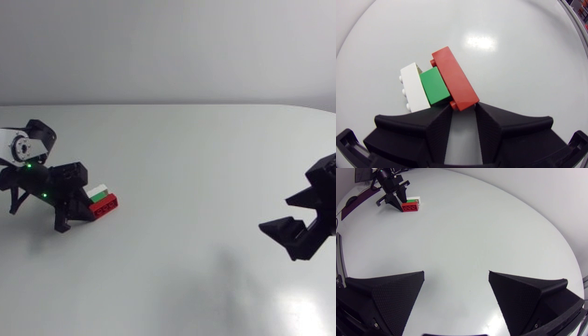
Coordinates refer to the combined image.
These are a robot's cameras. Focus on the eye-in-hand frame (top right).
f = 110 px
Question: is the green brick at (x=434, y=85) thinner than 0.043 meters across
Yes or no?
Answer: Yes.

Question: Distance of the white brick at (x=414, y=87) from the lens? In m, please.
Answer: 0.095 meters.

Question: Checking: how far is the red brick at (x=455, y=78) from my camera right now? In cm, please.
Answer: 10.0 centimeters.

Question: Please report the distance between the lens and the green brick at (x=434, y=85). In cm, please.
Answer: 9.7 centimeters.

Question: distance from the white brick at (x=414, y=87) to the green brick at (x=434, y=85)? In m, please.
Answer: 0.020 meters.

